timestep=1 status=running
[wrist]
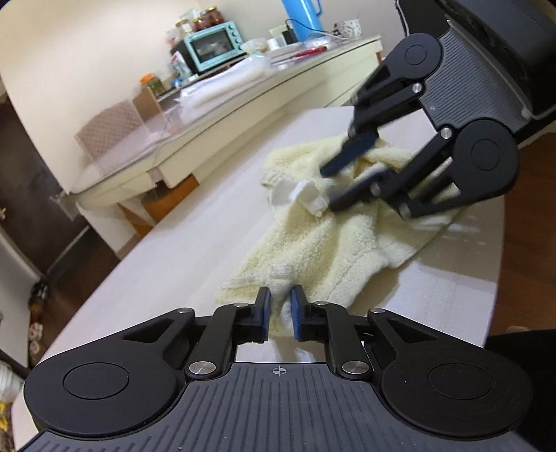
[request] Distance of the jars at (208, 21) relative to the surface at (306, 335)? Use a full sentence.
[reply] As the crow flies, the surface at (306, 335) to the jars at (208, 21) is 78.6 inches.
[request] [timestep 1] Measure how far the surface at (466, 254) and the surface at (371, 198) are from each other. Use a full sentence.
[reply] The distance separating the surface at (466, 254) and the surface at (371, 198) is roughly 3.2 inches.
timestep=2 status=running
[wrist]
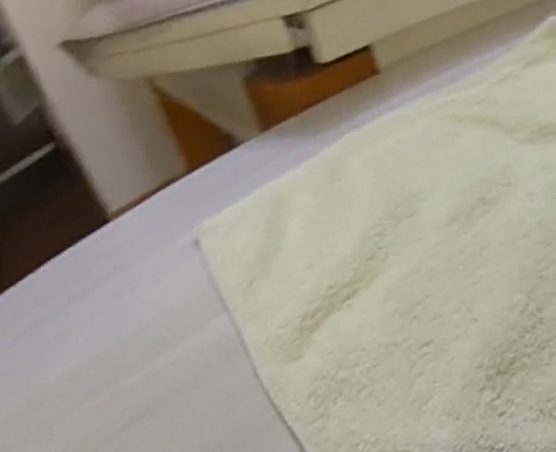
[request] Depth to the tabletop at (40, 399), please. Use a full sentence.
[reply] The tabletop at (40, 399) lies at roughly 11.1 inches from the camera.
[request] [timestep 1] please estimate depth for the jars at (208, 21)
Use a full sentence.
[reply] The depth of the jars at (208, 21) is 52.3 inches.
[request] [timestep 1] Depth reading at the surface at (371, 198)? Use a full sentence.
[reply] From the lens, the surface at (371, 198) is about 7.2 inches away.
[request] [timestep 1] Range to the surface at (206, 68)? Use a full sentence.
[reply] The scene depth at the surface at (206, 68) is 56.2 inches.
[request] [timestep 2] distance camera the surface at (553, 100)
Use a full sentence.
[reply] The surface at (553, 100) is at a depth of 12.9 inches.
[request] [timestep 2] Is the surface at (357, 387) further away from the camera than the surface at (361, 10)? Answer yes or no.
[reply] no
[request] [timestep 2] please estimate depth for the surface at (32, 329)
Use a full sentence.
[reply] The estimated depth of the surface at (32, 329) from the camera is 13.5 inches.
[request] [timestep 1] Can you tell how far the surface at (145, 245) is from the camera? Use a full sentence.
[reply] The image puts the surface at (145, 245) at a depth of 12.3 inches.
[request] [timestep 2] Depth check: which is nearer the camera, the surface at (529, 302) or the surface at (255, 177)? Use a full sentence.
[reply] Of the two, the surface at (529, 302) and the surface at (255, 177), the one nearest the camera is the surface at (529, 302).
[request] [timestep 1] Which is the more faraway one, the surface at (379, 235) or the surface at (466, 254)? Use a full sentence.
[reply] In terms of distance to the camera, between the surface at (379, 235) and the surface at (466, 254) the larger belongs to the surface at (379, 235).
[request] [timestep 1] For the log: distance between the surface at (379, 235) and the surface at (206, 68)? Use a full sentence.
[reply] Measured in 3D, the distance from the surface at (379, 235) to the surface at (206, 68) is 67.9 inches.
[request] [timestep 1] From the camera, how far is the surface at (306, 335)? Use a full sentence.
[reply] The range from the camera to the surface at (306, 335) is 3.8 inches.
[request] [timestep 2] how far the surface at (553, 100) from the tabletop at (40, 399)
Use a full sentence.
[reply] The distance from the surface at (553, 100) to the tabletop at (40, 399) is 12.1 inches.
